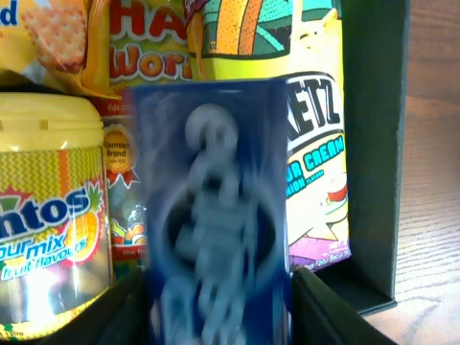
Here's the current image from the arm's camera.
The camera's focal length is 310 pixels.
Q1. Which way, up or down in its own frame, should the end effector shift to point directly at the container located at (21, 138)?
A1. Up.

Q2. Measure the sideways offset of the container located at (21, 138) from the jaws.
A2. 6.7 centimetres left.

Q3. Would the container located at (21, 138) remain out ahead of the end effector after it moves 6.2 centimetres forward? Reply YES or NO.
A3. NO.

